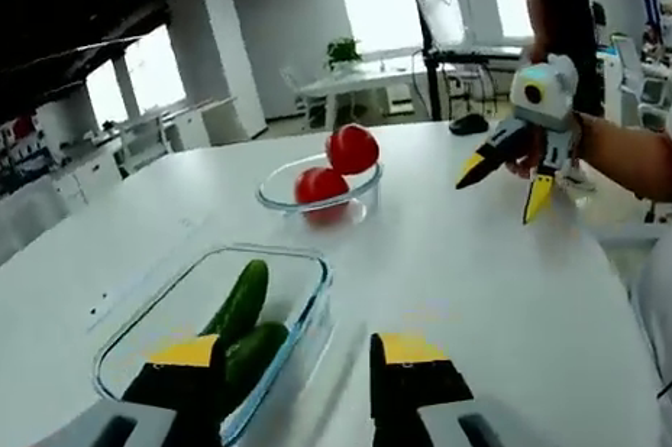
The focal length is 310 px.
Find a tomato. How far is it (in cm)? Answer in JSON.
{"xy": [352, 149], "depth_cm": 37.2}
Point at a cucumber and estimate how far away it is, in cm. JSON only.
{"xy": [233, 320], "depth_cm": 23.0}
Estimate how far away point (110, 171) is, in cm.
210.5
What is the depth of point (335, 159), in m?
0.382
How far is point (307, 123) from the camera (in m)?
2.653
